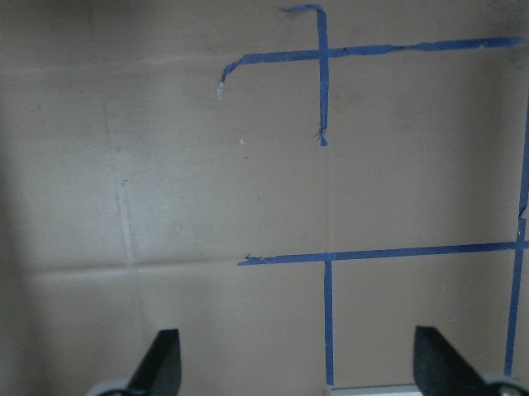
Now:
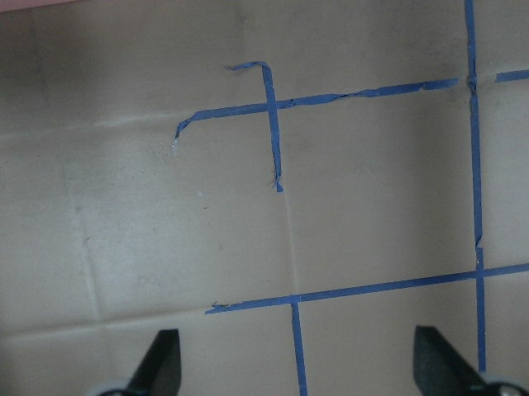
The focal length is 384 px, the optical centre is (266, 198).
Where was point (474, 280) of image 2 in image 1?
[513, 251]
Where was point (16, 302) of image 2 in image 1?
[50, 239]
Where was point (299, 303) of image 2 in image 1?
[333, 261]
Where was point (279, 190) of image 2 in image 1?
[323, 143]
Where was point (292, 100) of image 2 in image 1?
[345, 48]
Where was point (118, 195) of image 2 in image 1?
[159, 137]
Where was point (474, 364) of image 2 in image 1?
[504, 335]
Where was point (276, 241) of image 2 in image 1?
[315, 196]
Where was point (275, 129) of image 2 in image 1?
[325, 79]
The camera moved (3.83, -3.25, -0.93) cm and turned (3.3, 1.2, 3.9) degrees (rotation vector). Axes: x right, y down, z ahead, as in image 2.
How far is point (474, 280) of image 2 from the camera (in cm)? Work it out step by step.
Match in image 1: (513, 251)
Lens distortion: small
With the camera's turn undone = (513, 251) rotated by (-3.3, -1.2, -3.9) degrees = (508, 256)
Parallax in x = 508 - 474 = 34 px
Pixels from centre = 508 - 266 = 242 px
Depth = (focal length · move right - pixels from centre · move ahead) / parallax = (384 · 3.83 - 242 · (-0.93)) / 34 = (1470.72 - (-225.06)) / 34 = 1695.78 / 34 = 49.9 cm
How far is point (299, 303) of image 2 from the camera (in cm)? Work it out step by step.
Match in image 1: (333, 261)
Lens distortion: small
With the camera's turn undone = (333, 261) rotated by (-3.3, -1.2, -3.9) degrees = (330, 279)
Parallax in x = 330 - 299 = 31 px
Pixels from centre = 330 - 266 = 64 px
Depth = (focal length · move right - pixels from centre · move ahead) / parallax = (384 · 3.83 - 64 · (-0.93)) / 31 = (1470.72 - (-59.52)) / 31 = 1530.24 / 31 = 49.4 cm
